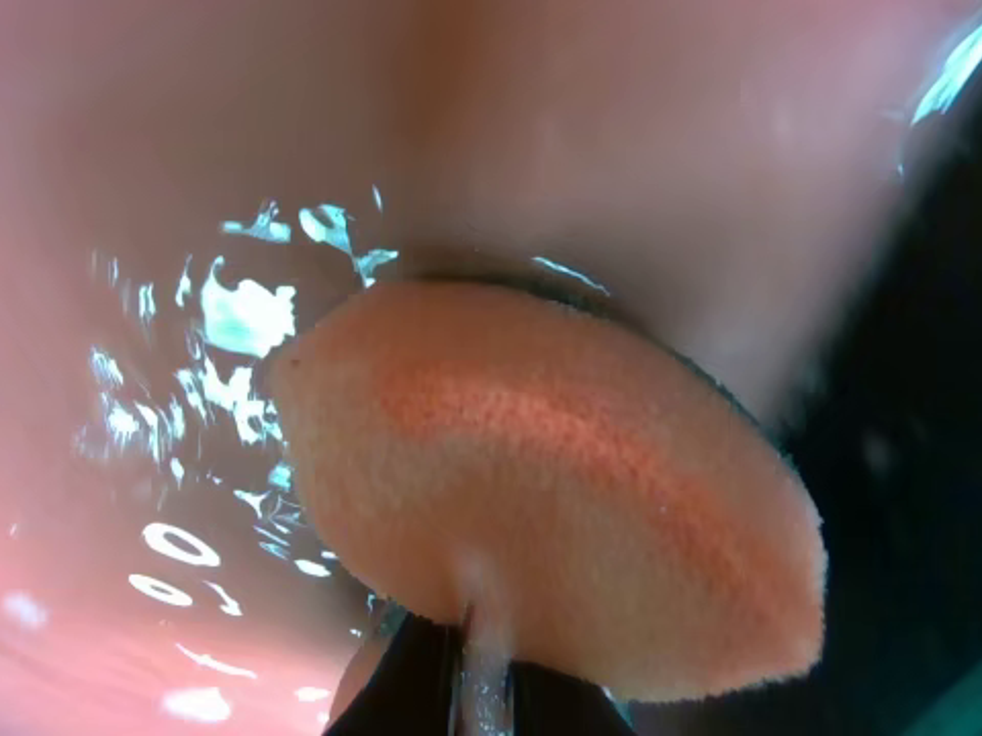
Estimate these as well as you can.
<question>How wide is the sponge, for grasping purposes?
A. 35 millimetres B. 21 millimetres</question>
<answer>A. 35 millimetres</answer>
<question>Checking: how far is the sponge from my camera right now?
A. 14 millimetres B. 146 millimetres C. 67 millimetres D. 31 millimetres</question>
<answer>C. 67 millimetres</answer>
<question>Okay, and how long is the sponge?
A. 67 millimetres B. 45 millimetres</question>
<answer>A. 67 millimetres</answer>
